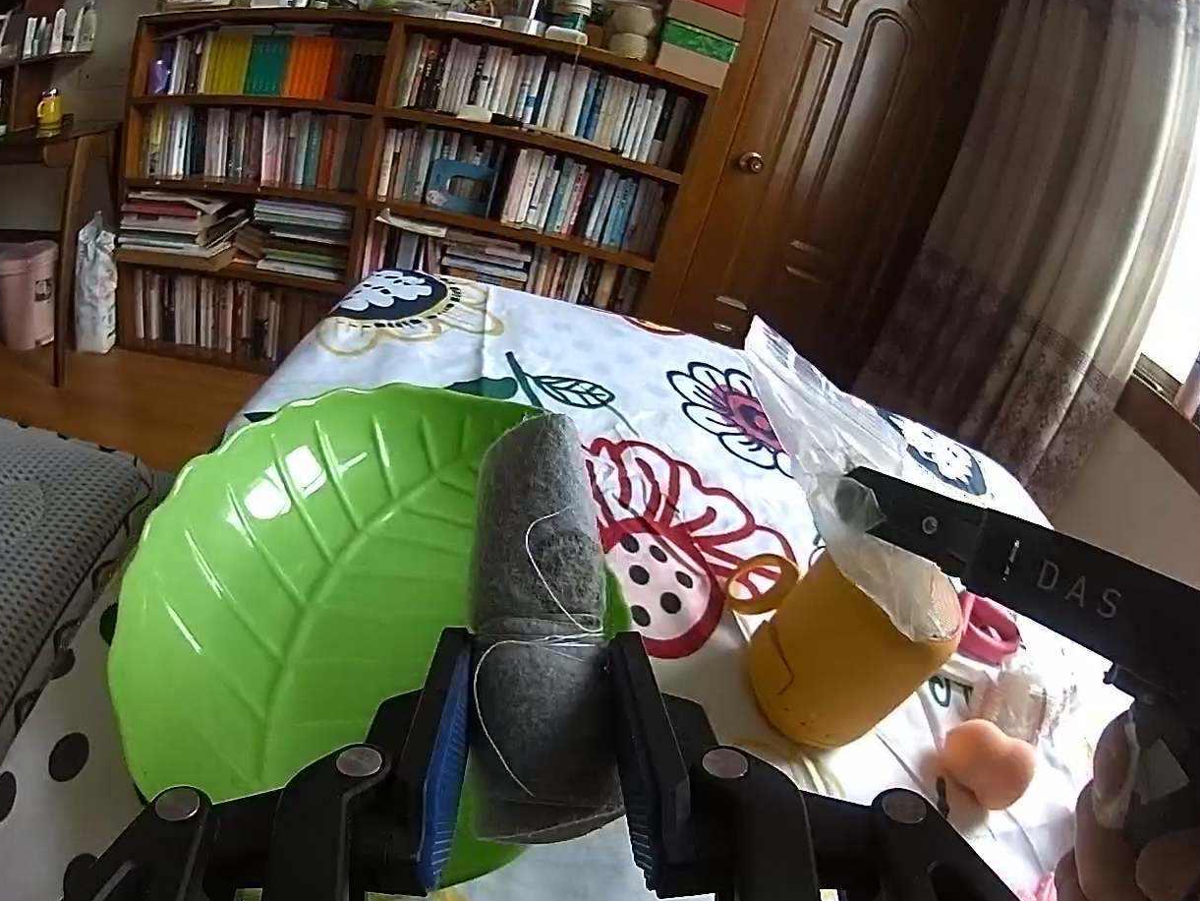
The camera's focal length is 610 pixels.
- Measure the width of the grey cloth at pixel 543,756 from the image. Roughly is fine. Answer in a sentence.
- I'd say 1 inch.
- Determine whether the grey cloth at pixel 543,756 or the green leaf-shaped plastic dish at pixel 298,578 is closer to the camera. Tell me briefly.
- Going with the grey cloth.
